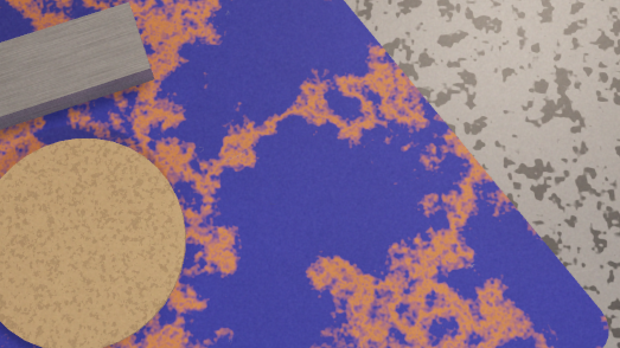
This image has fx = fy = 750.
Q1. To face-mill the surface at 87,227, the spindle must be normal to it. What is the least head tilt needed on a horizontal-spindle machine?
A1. 90°

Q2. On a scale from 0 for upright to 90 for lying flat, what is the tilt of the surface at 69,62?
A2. 90°

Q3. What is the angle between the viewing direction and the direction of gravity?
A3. 13°

